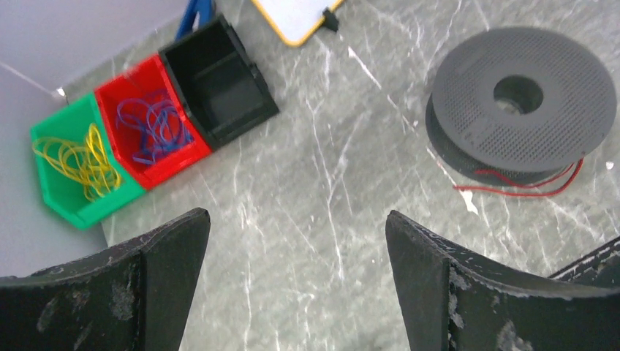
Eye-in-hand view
What is the fingertip distance to the perforated spool near (556, 87)? Use inches.
15.7

